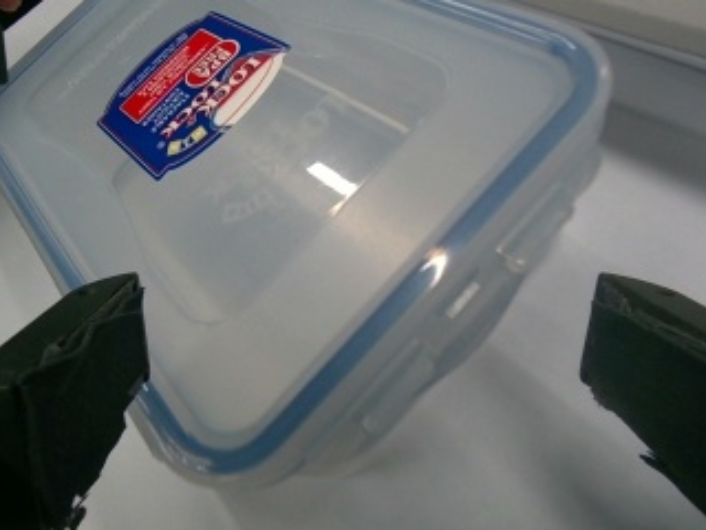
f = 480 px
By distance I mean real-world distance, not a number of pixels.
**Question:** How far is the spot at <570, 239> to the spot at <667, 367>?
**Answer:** 3.5 inches

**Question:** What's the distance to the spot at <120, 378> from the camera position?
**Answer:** 2.9 inches

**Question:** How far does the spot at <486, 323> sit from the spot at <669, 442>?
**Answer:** 3.1 inches

